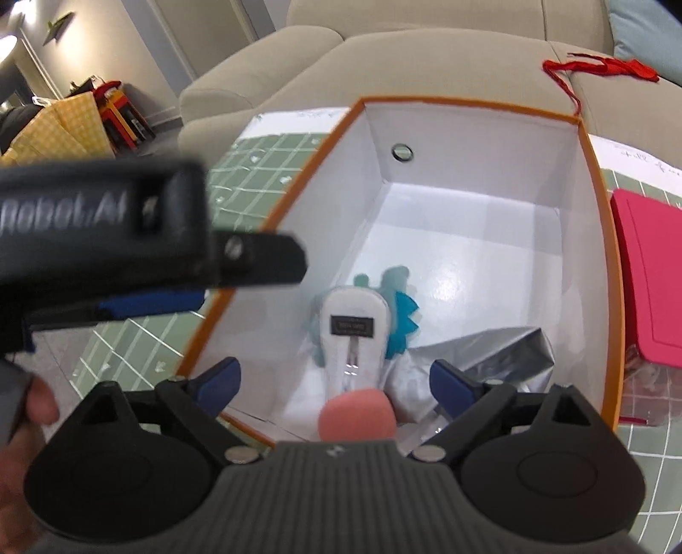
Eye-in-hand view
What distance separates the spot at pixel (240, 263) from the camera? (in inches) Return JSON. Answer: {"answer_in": 3.4}
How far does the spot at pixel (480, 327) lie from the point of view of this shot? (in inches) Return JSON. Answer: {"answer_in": 9.4}
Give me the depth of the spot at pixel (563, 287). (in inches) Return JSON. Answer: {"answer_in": 8.9}
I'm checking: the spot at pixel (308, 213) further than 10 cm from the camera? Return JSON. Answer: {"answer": true}
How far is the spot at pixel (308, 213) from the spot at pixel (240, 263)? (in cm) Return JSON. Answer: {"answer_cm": 15.8}
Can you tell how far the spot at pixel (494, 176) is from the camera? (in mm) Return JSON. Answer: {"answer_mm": 281}
